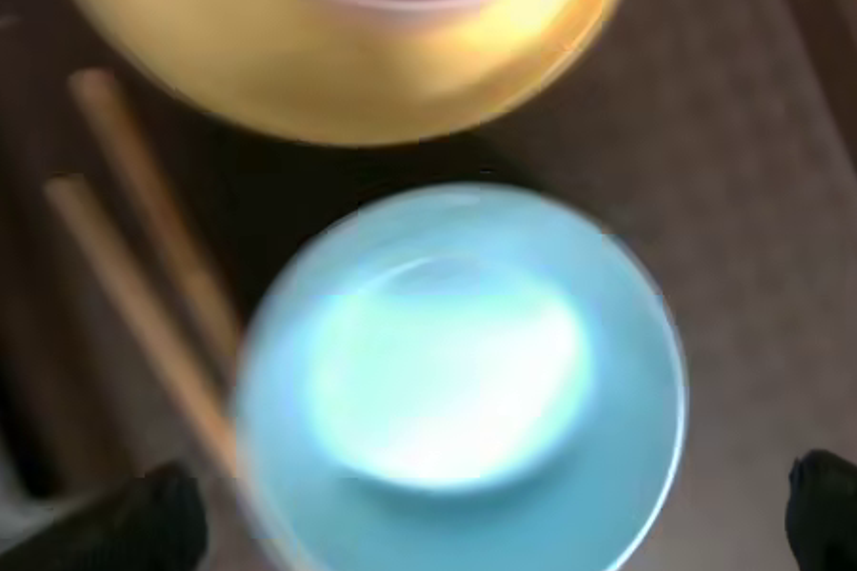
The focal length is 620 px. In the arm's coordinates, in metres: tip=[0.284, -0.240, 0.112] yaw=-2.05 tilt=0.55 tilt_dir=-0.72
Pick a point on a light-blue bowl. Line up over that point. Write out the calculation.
Light-blue bowl: pixel (463, 396)
Going straight down, the gripper lands at: (434, 400)
Error right in the image ≈ 0.010 m
Error up in the image ≈ 0.001 m
Image right, in the arm's axes = (cos(yaw), sin(yaw)) = (cos(-2.05), sin(-2.05)) = (-0.461, -0.887)
Image up, in the arm's axes = (-sin(yaw), cos(yaw)) = (0.887, -0.461)
Move = error right * image right + error up * image up = 0.010 * (-0.461, -0.887) + 0.001 * (0.887, -0.461) = (-0.004, -0.009) m
New position = tip + move = (0.284, -0.240) + (-0.004, -0.009) = (0.280, -0.249) m
Distance to move = sqrt((-0.004)^2 + (-0.009)^2) = 0.010 m
Already lined up (within 0.02 m)? 0.010 < 0.02, so yes
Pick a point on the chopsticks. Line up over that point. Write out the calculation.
Chopsticks: pixel (124, 273)
Going straight down, the gripper lands at: (434, 400)
Error right in the image ≈ -0.099 m
Error up in the image ≈ 0.041 m
Image right, in the arm's axes = (cos(yaw), sin(yaw)) = (cos(-2.05), sin(-2.05)) = (-0.461, -0.887)
Image up, in the arm's axes = (-sin(yaw), cos(yaw)) = (0.887, -0.461)
Move = error right * image right + error up * image up = -0.099 * (-0.461, -0.887) + 0.041 * (0.887, -0.461) = (0.082, 0.069) m
New position = tip + move = (0.284, -0.240) + (0.082, 0.069) = (0.366, -0.171) m
Distance to move = sqrt(0.082^2 + 0.069^2) = 0.107 m
Already lined up (within 0.02 m)? 0.107 >= 0.02, so no
